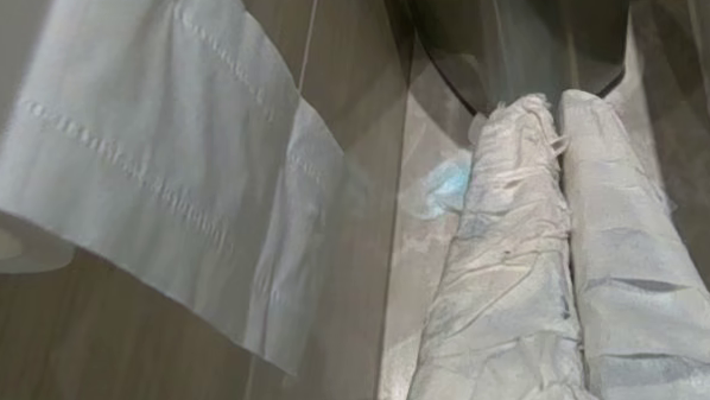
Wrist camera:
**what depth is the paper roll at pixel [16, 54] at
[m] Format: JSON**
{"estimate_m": 0.185}

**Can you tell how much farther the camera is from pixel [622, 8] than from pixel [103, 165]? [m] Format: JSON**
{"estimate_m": 0.496}

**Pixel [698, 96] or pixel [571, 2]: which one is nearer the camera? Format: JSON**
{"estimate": "pixel [571, 2]"}

